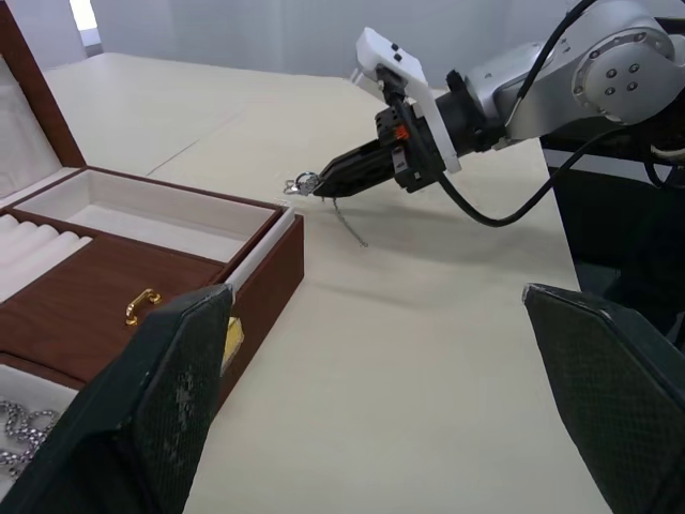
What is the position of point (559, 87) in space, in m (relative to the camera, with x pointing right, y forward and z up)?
(0.129, 0.254, 0.103)

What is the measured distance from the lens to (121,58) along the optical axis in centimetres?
86.6

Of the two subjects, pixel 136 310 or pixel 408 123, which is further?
pixel 408 123

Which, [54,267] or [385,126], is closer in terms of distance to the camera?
[54,267]

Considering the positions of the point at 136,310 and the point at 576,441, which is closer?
the point at 576,441

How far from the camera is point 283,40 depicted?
851 mm

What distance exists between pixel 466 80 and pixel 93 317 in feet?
0.872

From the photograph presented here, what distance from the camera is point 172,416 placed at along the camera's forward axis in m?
0.066

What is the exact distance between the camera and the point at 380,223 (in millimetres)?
356

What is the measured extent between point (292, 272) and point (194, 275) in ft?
0.267

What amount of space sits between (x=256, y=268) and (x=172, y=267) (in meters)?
0.042

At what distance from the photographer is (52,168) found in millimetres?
306

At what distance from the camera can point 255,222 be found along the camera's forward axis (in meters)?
0.270

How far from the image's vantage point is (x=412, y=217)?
363 millimetres

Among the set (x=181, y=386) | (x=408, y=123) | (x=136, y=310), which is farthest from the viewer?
(x=408, y=123)

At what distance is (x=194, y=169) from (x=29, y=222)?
0.662ft

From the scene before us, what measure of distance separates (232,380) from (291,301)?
72 millimetres

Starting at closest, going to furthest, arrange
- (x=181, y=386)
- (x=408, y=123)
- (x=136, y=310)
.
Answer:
(x=181, y=386)
(x=136, y=310)
(x=408, y=123)

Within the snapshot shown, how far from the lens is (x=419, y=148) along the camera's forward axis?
0.275 metres

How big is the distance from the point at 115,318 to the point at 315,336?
11.7cm

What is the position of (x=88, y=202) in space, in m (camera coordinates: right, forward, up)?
(-0.194, 0.312, 0.041)

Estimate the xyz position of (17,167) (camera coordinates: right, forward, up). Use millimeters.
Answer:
(-225, 283, 61)

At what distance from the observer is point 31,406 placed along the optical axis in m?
0.162
